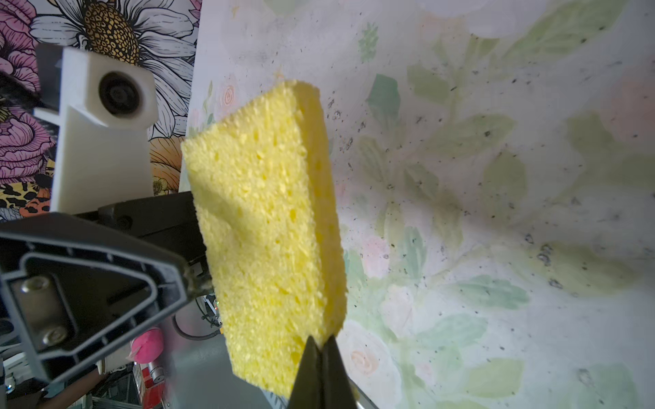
Q1. Given 30 centimeters, is the surface at (472, 271) nearer the camera than that?
A1. yes

Q2. Could you figure out which of the surface at (76, 94) and the surface at (278, 34) is farther away?
A2. the surface at (278, 34)

Q3. Is the gap between the camera and the surface at (243, 116) smaller than 20 centimeters?
A3. yes

Q4. depth of the surface at (331, 28)
A4. 25.5 centimeters

Q5. So which is further, the surface at (578, 387) or the surface at (302, 89)?
A5. the surface at (578, 387)

Q6. What distance separates the surface at (302, 89) from the surface at (472, 271)?
A6. 17.2 centimeters

